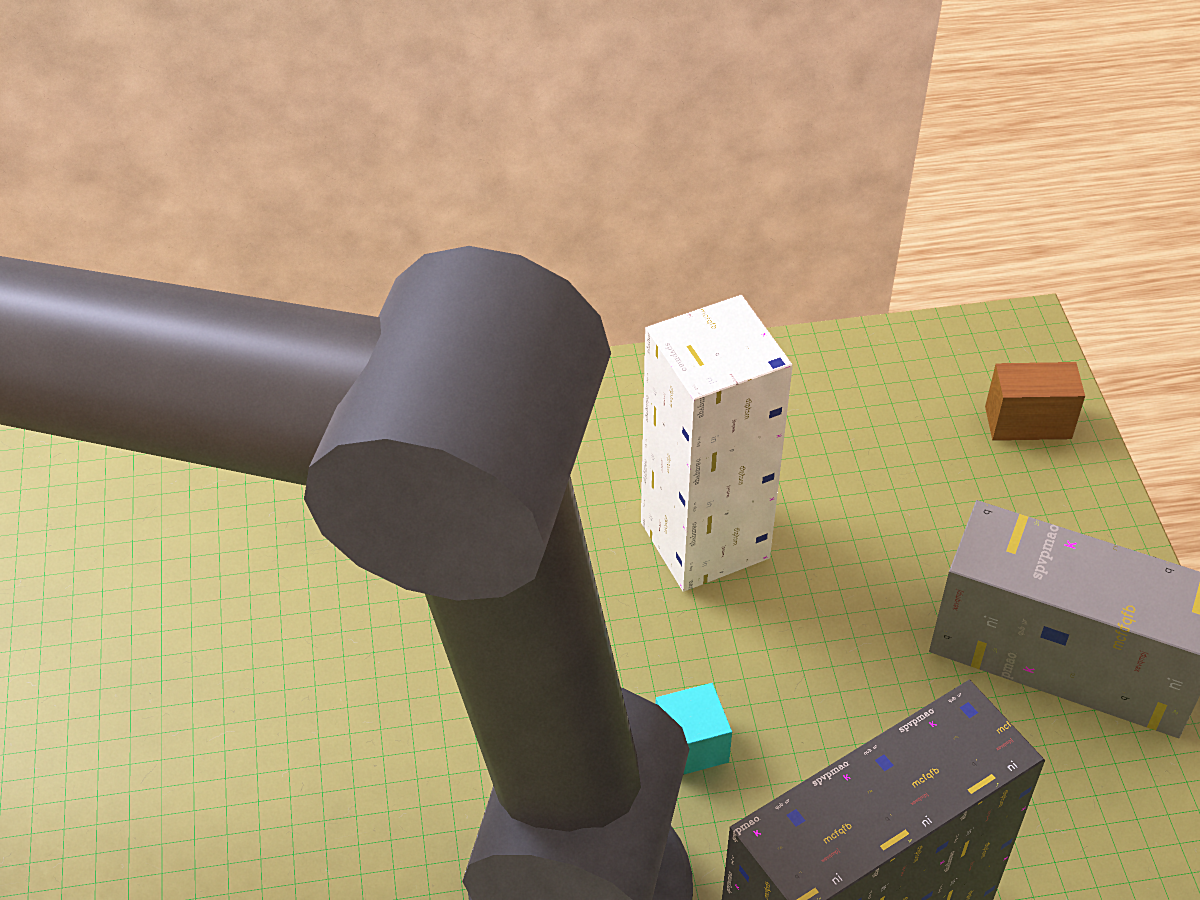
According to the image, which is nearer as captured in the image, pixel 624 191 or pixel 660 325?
pixel 660 325

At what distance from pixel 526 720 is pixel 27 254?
1.016 metres

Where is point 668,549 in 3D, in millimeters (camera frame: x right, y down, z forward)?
(46, 67, 1200)

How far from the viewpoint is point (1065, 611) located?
1.082 m

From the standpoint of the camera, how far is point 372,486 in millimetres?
691

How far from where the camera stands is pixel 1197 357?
238.2 centimetres

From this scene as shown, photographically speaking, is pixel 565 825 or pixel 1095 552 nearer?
pixel 565 825

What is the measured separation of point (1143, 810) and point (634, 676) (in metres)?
0.328

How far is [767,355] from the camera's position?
1.073m

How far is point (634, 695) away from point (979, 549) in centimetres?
27.4

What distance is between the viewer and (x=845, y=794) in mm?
876

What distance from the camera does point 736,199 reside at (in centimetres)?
174.9

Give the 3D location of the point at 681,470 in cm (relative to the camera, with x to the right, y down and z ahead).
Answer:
(5.1, 1.3, 111.7)

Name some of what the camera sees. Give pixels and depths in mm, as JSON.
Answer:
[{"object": "box", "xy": [1074, 618], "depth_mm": 1083}, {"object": "cube", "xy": [700, 725], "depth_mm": 1092}]

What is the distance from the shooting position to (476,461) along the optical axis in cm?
66.6

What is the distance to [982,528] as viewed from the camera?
112.1cm

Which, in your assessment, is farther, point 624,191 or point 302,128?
point 624,191

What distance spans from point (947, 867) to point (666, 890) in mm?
182
